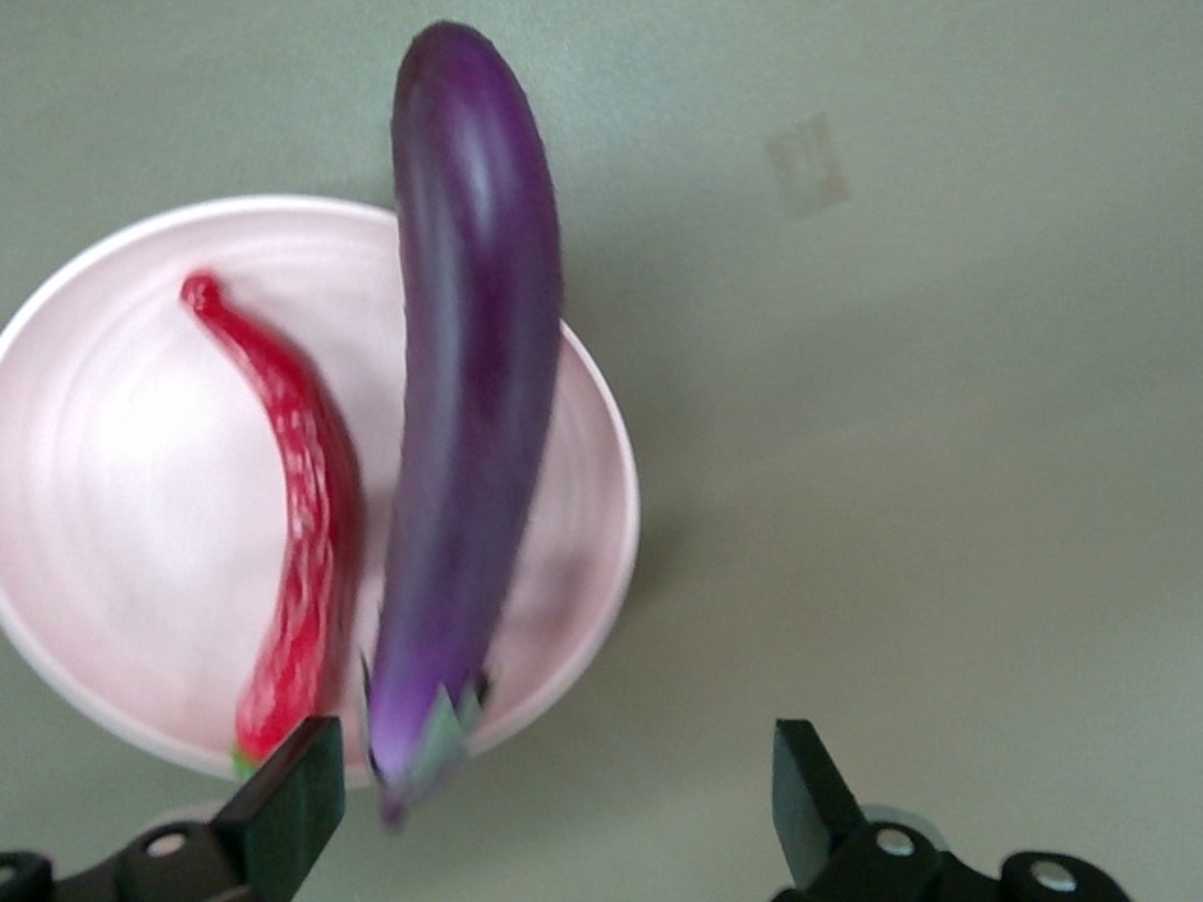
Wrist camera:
The chili at pixel (299, 508) is at a depth of 0.23 meters.
Of the eggplant at pixel (468, 412) and the pink plate at pixel (115, 489), the more distant from the viewpoint is the pink plate.
The overall length of the eggplant at pixel (468, 412) works out to 0.21 meters.
